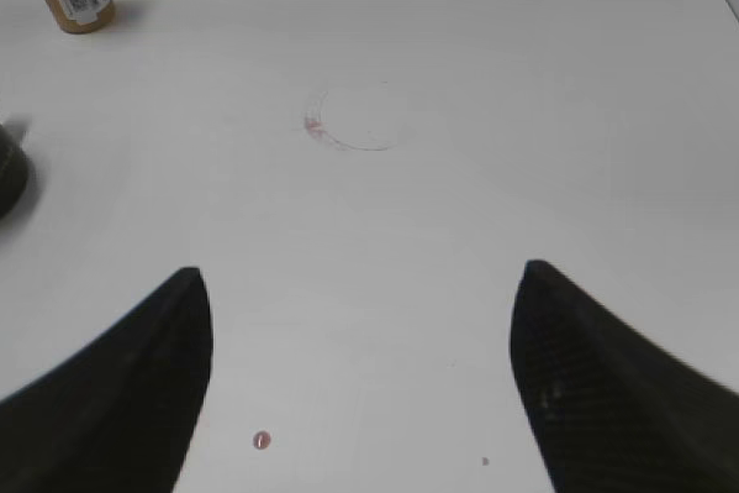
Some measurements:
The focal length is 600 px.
Prompt: Which ways, and how much each, should the gripper shift so its fingertips land on the small red droplet located at (x=263, y=441) in metres? Answer in JSON. Use signs: + is right and down and forward.
Response: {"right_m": -0.050, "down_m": 0.174, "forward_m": 0.131}

